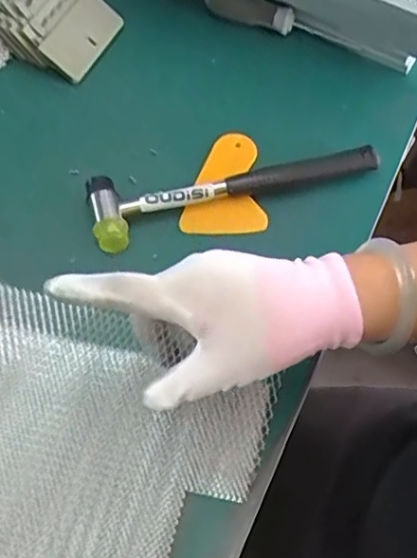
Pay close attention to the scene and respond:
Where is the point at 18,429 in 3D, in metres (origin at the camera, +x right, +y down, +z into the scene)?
(-0.124, 0.100, 0.394)

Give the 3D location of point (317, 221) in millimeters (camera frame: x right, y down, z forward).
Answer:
(104, -53, 562)

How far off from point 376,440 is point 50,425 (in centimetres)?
32.1

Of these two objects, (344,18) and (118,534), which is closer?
(118,534)

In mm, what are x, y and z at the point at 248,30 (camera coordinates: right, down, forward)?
(42, -238, 611)

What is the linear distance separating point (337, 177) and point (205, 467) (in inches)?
10.92

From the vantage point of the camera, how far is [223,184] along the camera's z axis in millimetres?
499

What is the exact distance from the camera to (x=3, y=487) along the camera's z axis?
14.97 inches

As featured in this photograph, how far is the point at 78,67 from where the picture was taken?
576 millimetres

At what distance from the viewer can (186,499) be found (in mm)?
395

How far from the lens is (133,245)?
0.491m

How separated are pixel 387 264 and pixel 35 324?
23.0cm

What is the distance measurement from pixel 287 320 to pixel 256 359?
0.031 metres

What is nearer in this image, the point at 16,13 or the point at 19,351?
the point at 19,351

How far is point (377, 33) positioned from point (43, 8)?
0.298 meters

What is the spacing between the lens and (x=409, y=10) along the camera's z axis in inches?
19.83

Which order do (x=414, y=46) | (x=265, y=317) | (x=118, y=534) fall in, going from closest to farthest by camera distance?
1. (x=265, y=317)
2. (x=118, y=534)
3. (x=414, y=46)

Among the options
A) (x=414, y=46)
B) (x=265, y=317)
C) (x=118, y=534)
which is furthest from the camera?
(x=414, y=46)

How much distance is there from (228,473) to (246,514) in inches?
1.22

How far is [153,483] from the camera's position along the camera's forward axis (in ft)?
1.306

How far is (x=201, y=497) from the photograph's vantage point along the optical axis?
1.295 ft

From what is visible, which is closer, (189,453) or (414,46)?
(189,453)

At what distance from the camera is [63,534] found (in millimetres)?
377
